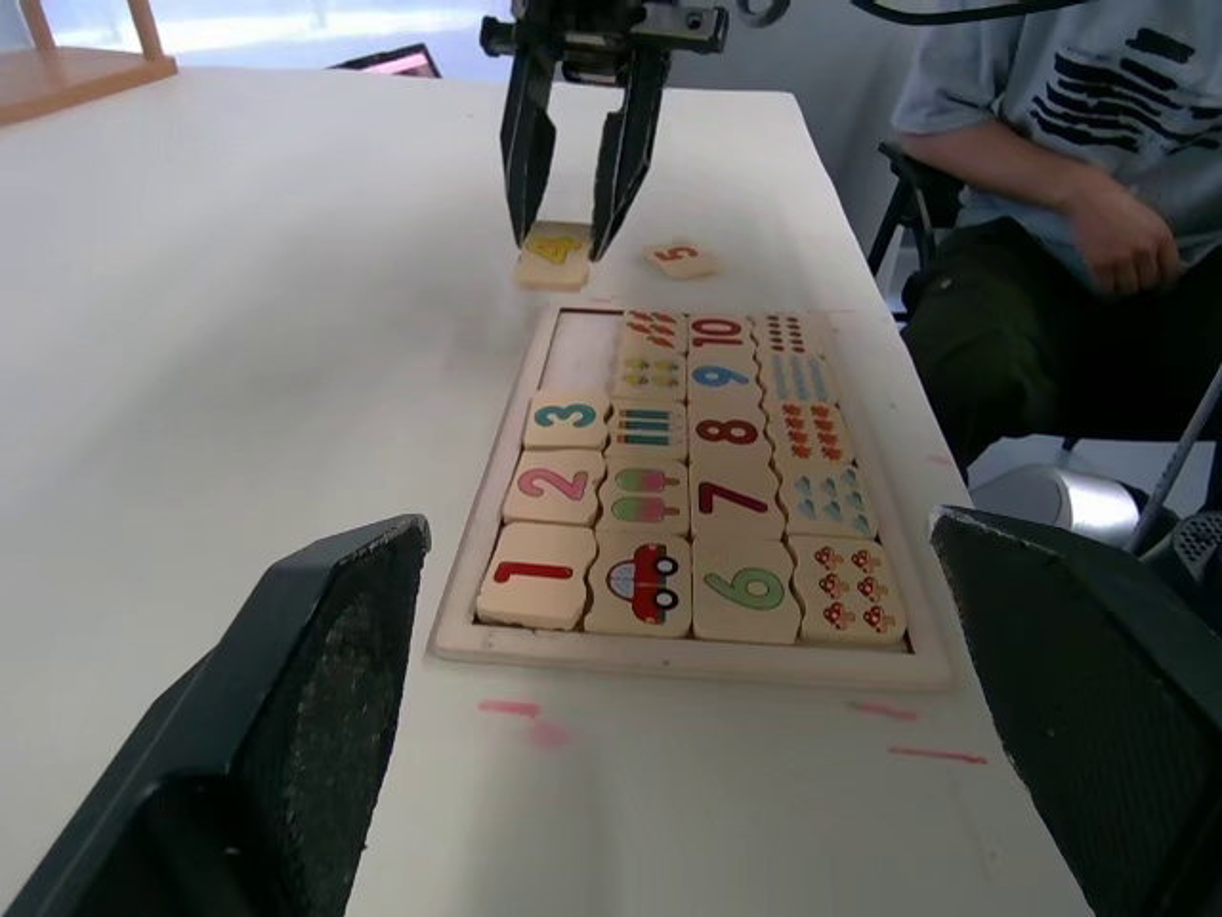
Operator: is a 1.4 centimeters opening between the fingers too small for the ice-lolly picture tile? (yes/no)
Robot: Yes
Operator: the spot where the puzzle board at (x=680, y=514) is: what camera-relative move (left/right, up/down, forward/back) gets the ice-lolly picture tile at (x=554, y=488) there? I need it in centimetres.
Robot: Right: 3.9 centimeters; down: 0.8 centimeters; back: 0.9 centimeters
